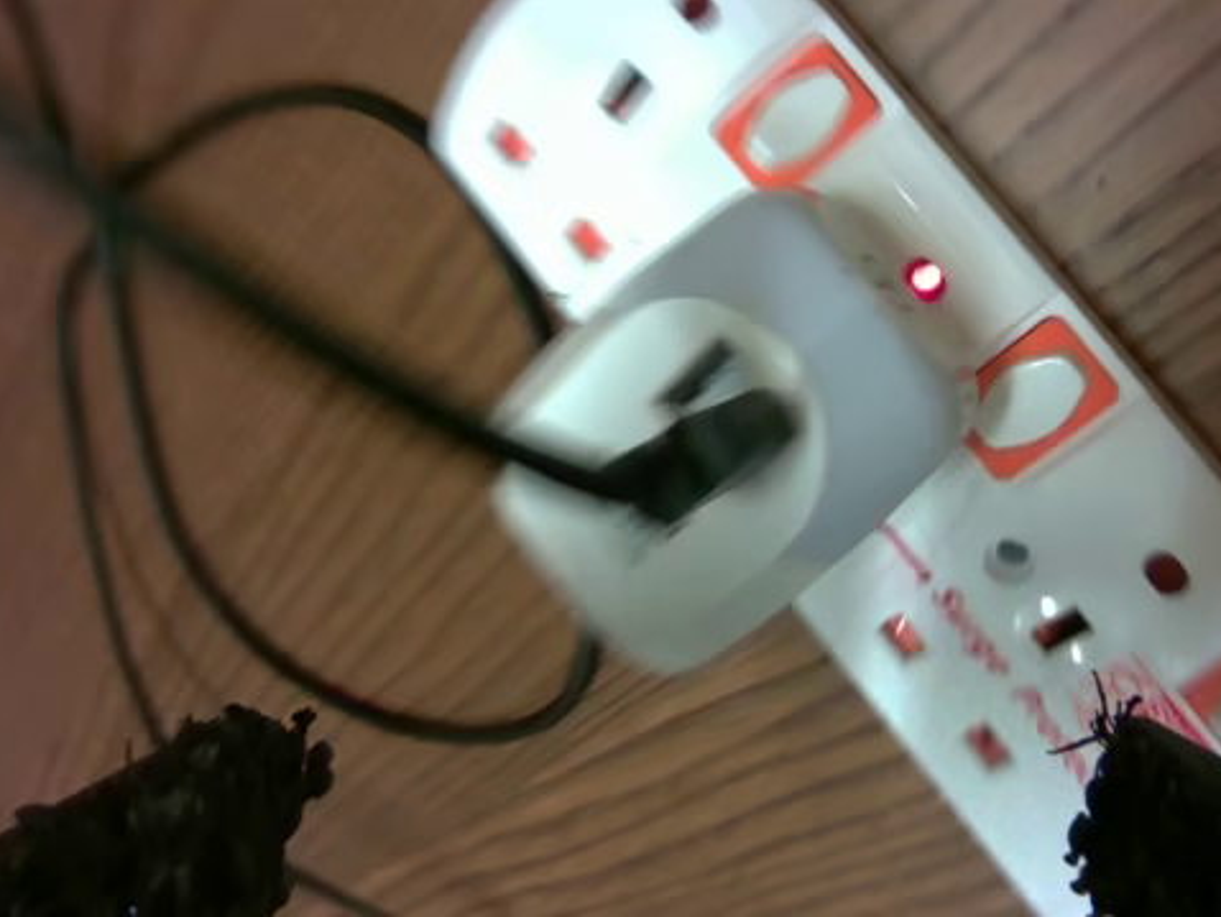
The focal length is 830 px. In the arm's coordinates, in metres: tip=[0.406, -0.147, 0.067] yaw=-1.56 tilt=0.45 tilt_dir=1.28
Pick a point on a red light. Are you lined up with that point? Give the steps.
Red light: at (928, 282)
Going straight down, the gripper lands at: (831, 578)
Offset right in the picture ~ 0.012 m
Offset up in the picture ~ 0.050 m
Picture right, in the arm's axes = (cos(yaw), sin(yaw)) = (cos(-1.56), sin(-1.56)) = (0.011, -1.000)
Picture up, in the arm's axes = (-sin(yaw), cos(yaw)) = (1.000, 0.011)
Move = offset right * picture right + offset up * picture up = 0.012 * (0.011, -1.000) + 0.050 * (1.000, 0.011) = (0.050, -0.011) m
Goal = tip + move = (0.406, -0.147) + (0.050, -0.011) = (0.456, -0.158) m
Distance to move = sqrt(0.050**2 + (-0.011)**2) = 0.051 m
Lined up (within 0.02 m)? 0.051 >= 0.02, so no
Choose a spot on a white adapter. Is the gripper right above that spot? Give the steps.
White adapter: at (747, 312)
Going straight down, the gripper lands at: (831, 578)
Offset right in the picture ~ -0.003 m
Offset up in the picture ~ 0.048 m
Picture right, in the arm's axes = (cos(yaw), sin(yaw)) = (cos(-1.56), sin(-1.56)) = (0.011, -1.000)
Picture up, in the arm's axes = (-sin(yaw), cos(yaw)) = (1.000, 0.011)
Move = offset right * picture right + offset up * picture up = -0.003 * (0.011, -1.000) + 0.048 * (1.000, 0.011) = (0.048, 0.004) m
Goal = tip + move = (0.406, -0.147) + (0.048, 0.004) = (0.454, -0.143) m
Distance to move = sqrt(0.048**2 + 0.004**2) = 0.048 m
Lined up (within 0.02 m)? 0.048 >= 0.02, so no
